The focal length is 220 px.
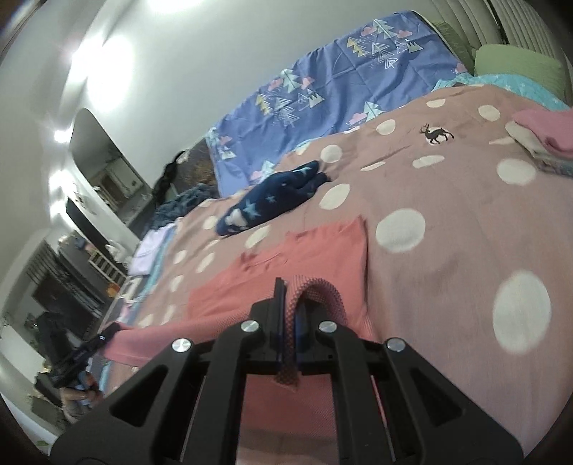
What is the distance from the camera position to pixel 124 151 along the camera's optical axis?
163.4 centimetres

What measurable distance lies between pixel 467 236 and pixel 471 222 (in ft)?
0.066

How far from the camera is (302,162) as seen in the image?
2.429 ft

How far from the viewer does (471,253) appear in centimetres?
16.6

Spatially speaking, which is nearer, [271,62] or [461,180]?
[461,180]

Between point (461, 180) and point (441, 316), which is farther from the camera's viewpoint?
point (461, 180)

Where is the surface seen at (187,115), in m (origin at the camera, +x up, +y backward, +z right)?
(0.815, -1.340, -0.730)

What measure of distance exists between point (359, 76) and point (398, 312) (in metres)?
1.044

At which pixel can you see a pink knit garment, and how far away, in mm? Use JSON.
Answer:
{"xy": [287, 264], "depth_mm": 358}

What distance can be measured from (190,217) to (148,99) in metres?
1.243

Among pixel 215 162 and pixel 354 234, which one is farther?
pixel 215 162

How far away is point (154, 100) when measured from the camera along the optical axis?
1300 millimetres

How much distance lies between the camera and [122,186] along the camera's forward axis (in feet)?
11.395

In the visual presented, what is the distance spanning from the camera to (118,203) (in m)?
3.325

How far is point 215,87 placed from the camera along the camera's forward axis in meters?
1.184

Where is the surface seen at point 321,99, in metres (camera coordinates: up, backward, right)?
(0.616, -0.929, 0.163)

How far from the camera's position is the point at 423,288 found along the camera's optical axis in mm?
185

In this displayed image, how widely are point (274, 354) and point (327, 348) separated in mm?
20
